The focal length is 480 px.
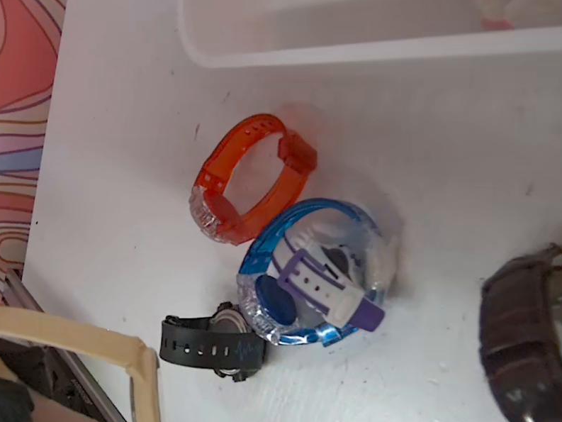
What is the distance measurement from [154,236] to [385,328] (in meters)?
0.214

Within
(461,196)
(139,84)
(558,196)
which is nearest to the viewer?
(558,196)

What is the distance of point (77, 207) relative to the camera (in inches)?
19.55

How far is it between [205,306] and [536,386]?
22.6cm

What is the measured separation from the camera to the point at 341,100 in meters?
0.288

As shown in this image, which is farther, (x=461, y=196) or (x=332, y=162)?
(x=332, y=162)

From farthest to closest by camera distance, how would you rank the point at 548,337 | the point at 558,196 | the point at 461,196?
the point at 461,196 > the point at 558,196 > the point at 548,337

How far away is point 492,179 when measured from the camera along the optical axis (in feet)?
0.757

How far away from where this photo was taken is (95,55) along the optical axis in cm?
50.9

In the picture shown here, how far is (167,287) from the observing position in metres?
0.369

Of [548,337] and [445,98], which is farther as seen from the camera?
[445,98]

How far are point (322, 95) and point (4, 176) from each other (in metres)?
0.504

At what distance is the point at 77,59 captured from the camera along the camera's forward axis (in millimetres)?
541

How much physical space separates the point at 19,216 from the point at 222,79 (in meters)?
0.433

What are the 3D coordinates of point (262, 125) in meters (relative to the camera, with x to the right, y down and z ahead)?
(-0.015, -0.047, 0.313)

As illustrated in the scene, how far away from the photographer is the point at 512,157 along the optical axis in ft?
0.746

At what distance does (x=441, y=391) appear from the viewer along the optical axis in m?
0.226

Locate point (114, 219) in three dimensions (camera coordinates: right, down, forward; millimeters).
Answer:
(-161, 7, 439)

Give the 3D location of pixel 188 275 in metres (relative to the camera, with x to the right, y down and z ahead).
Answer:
(-0.071, 0.045, 0.353)

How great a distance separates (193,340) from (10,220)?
50.0 centimetres

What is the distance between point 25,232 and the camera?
2.089 ft

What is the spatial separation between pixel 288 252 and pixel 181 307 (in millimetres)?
143

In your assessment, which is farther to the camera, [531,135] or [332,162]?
[332,162]
